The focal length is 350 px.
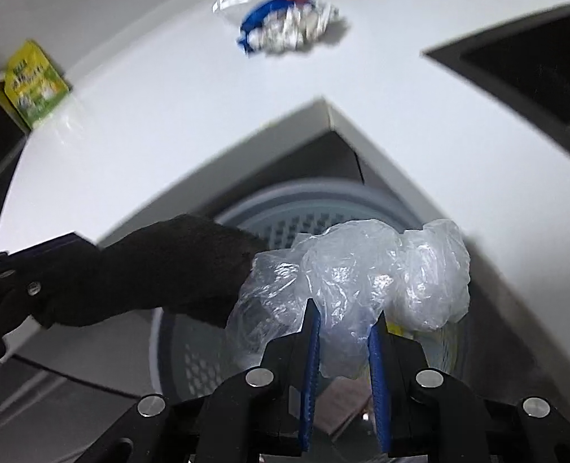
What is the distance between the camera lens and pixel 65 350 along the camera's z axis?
0.377 meters

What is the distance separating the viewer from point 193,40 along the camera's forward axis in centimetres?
46.3

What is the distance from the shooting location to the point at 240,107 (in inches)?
11.69

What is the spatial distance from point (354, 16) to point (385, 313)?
0.360 metres

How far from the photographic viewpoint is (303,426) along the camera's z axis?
6.8 centimetres

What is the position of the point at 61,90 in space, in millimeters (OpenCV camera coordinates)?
(-514, -306, 614)

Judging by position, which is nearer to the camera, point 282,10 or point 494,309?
point 494,309

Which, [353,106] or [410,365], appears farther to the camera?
[353,106]

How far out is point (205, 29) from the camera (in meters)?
0.480

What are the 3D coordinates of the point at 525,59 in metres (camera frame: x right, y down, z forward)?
(0.242, -0.184, 0.265)

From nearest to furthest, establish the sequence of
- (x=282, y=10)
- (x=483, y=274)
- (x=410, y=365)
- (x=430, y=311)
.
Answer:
(x=410, y=365) < (x=430, y=311) < (x=483, y=274) < (x=282, y=10)

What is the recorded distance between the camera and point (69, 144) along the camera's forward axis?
43.5 centimetres

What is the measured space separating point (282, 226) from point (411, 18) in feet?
0.853

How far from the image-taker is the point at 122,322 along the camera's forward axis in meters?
0.387

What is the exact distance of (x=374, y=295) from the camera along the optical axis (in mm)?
108

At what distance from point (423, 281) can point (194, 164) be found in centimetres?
21.7

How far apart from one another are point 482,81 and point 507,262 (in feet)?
0.508
